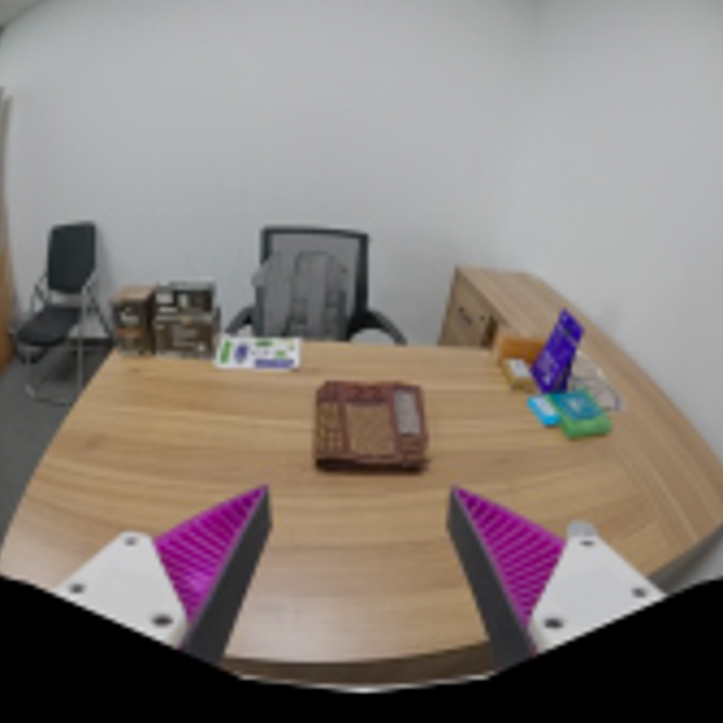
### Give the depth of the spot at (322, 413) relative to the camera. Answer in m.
~0.648 meters

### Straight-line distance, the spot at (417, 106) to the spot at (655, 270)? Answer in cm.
~134.4 centimeters

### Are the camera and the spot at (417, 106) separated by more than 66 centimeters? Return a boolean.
true

